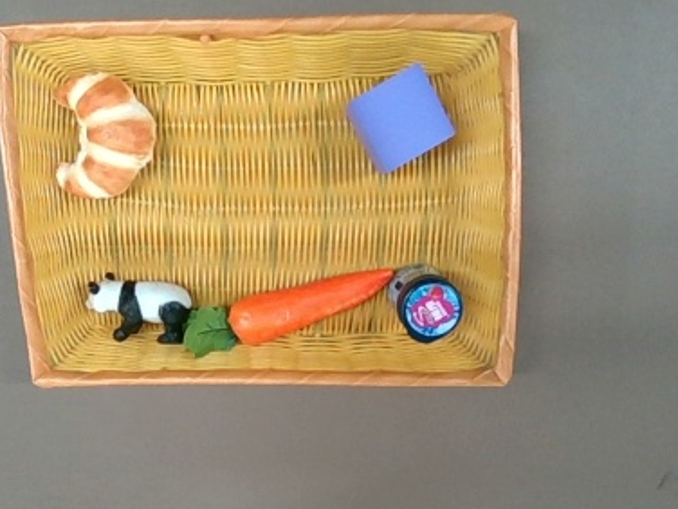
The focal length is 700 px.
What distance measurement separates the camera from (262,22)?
1.756 ft

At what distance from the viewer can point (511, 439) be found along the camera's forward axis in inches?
25.36

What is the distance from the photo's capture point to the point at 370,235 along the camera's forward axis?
0.613m

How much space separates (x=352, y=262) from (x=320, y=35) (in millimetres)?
187

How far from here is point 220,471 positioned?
2.073 ft

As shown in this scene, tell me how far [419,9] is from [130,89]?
245mm

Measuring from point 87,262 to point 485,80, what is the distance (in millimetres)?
362

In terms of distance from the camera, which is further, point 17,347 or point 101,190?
point 17,347

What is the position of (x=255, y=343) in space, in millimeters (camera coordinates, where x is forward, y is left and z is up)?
(592, 72, -77)

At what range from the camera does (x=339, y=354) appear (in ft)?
1.950

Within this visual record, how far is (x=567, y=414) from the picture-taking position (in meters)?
0.645

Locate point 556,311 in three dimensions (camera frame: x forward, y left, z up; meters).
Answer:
(0.634, -0.190, -0.051)

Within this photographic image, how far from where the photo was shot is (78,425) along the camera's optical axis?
619 mm

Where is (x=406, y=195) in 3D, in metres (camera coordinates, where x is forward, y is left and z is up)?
(0.610, -0.056, 0.049)

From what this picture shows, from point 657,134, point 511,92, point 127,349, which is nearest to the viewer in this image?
point 511,92

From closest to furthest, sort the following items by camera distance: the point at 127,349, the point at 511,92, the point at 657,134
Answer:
the point at 511,92 → the point at 127,349 → the point at 657,134

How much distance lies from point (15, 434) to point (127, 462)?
0.109 meters

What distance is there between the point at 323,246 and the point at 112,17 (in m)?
0.260

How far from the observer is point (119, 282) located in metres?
0.585

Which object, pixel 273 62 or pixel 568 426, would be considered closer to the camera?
pixel 273 62

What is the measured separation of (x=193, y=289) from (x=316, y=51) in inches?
8.77

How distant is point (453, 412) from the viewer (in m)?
0.638

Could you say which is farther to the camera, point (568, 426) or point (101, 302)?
point (568, 426)
